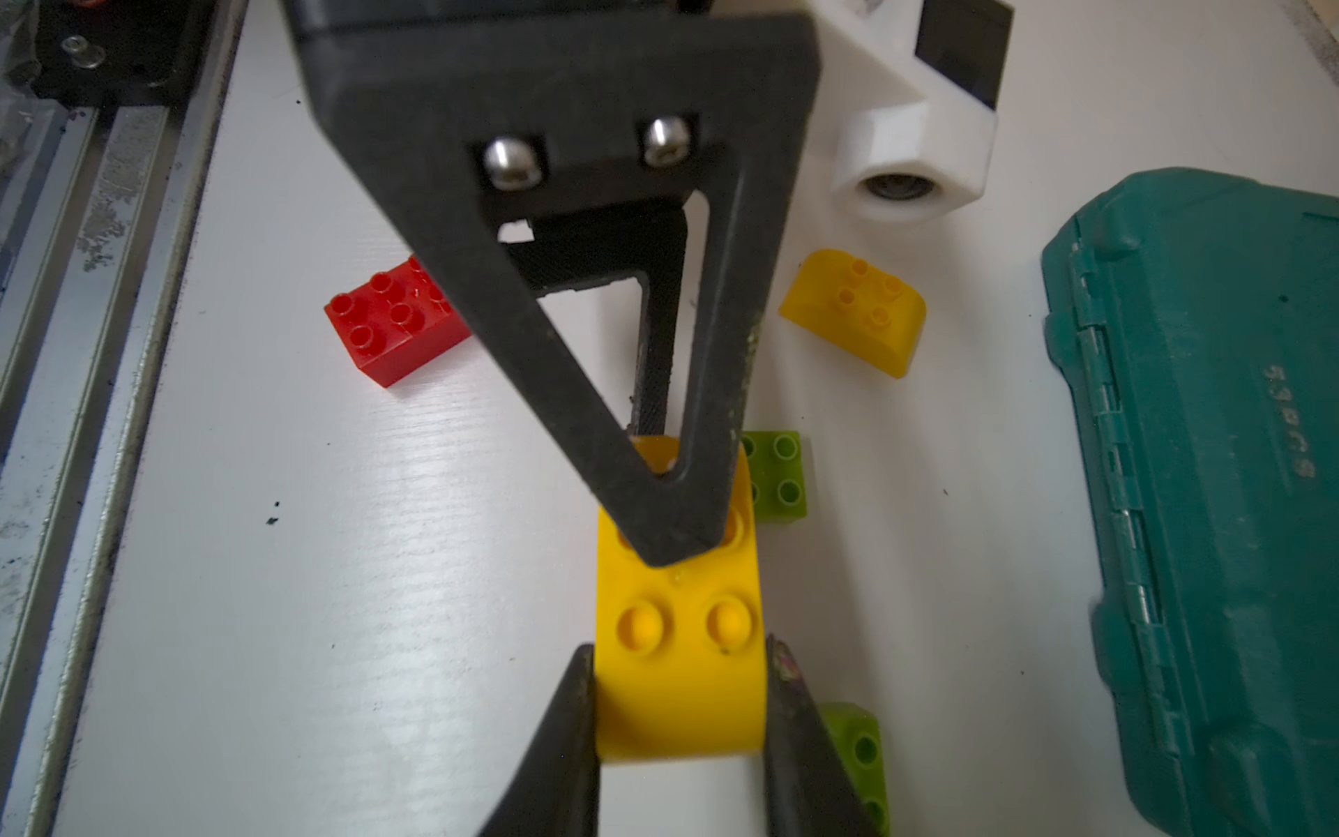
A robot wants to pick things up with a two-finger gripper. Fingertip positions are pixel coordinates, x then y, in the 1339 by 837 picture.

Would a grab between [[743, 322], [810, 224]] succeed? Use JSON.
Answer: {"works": false, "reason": "slips"}

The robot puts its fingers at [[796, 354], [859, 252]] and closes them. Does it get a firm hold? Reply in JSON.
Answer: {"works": true}

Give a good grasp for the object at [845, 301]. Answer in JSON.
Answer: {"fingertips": [[835, 377], [887, 266]]}

